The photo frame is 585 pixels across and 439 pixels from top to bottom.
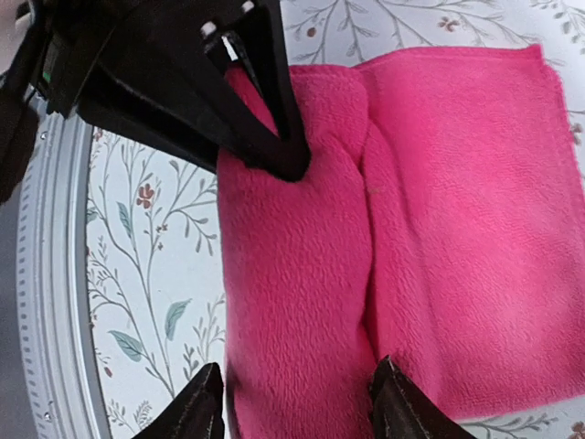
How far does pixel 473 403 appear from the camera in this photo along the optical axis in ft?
0.308

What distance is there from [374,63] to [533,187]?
0.307 feet

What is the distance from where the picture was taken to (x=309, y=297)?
0.308ft

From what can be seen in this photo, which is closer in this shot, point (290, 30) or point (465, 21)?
point (465, 21)

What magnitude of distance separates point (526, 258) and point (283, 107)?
111 mm

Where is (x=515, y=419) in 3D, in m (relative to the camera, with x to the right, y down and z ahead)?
(0.095, 0.087, 0.091)

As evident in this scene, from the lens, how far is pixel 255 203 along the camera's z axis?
10.1 cm

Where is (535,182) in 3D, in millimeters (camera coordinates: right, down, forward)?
(101, -15, 103)

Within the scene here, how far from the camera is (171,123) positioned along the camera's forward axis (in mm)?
95

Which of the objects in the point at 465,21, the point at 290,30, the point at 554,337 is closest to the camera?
the point at 554,337

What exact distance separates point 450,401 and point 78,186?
0.278m

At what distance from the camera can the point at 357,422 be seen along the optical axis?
0.086 metres

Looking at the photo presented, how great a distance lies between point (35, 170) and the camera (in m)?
0.247

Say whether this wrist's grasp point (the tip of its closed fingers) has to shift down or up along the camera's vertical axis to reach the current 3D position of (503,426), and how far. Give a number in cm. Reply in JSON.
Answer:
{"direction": "down", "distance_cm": 3.8}

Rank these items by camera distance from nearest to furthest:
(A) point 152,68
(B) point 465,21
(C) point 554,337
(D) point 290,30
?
(A) point 152,68 < (C) point 554,337 < (B) point 465,21 < (D) point 290,30

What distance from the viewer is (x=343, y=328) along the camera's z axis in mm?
94

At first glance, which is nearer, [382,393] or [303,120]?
[382,393]

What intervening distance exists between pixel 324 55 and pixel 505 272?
0.140m

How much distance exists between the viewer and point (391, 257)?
110 mm

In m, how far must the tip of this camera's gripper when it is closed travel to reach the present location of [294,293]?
0.029

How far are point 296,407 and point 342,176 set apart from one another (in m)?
0.080

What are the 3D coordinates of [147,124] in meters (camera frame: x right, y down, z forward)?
(-0.047, -0.030, 0.089)

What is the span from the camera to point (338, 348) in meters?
0.092

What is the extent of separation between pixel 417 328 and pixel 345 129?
80 mm

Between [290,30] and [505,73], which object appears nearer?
[505,73]

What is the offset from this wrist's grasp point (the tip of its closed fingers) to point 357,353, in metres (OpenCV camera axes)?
(0.020, -0.008, 0.001)

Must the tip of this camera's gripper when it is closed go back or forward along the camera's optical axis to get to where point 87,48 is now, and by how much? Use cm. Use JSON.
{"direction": "back", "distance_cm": 3.4}
